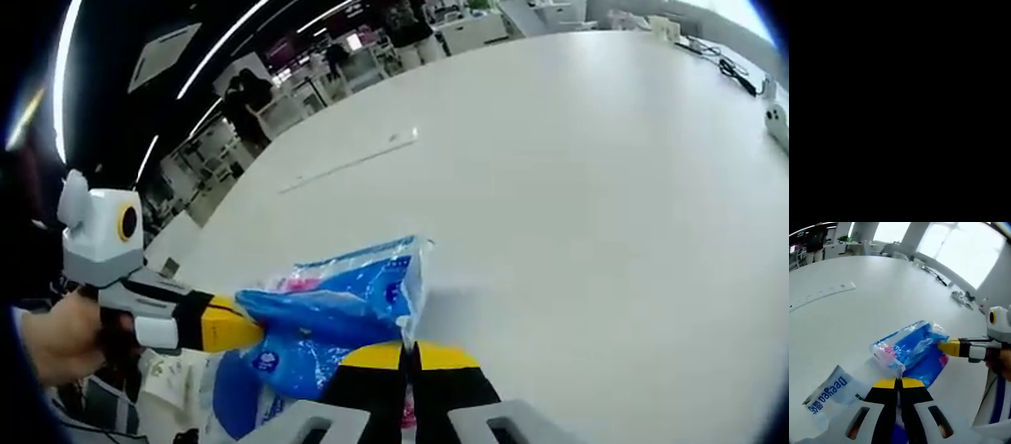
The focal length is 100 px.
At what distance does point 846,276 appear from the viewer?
31.9 centimetres

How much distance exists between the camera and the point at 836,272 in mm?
320

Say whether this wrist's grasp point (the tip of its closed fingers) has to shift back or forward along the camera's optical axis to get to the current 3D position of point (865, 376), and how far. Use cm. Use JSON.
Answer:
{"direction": "forward", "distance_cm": 2.5}

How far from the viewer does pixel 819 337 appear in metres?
0.15

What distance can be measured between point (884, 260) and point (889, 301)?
626 millimetres

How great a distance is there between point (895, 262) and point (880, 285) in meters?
0.58

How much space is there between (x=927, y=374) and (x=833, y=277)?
457 millimetres

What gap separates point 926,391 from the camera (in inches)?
3.04

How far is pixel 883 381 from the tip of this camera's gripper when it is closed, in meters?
0.03

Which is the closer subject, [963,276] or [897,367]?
[897,367]

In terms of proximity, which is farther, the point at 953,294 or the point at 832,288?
the point at 953,294

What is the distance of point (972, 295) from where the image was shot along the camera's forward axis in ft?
4.88

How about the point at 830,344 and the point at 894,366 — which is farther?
the point at 830,344

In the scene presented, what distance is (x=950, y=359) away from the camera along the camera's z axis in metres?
0.24

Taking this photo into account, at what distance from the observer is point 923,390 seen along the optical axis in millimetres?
81

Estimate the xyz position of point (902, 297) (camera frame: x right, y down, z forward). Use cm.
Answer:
(1.0, -12.6, 33.4)

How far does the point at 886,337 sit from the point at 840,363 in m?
0.10

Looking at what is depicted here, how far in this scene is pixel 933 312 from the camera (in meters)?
0.35

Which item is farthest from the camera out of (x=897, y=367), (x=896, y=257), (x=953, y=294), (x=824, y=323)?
(x=896, y=257)

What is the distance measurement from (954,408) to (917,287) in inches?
19.74

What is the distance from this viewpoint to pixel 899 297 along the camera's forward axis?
12.90 inches

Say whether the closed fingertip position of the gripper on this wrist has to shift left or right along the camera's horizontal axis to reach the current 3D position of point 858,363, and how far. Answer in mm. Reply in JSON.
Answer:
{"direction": "left", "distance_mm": 65}

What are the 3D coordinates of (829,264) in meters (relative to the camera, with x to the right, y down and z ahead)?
(-0.422, -0.433, 0.375)

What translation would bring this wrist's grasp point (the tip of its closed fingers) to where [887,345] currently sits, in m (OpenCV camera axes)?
(-0.009, -0.037, 0.016)

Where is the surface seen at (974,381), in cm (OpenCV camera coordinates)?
(24.6, 15.4, 22.4)

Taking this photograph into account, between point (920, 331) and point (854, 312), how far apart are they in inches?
6.41

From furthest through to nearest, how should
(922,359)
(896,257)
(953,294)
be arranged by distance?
(896,257) → (953,294) → (922,359)
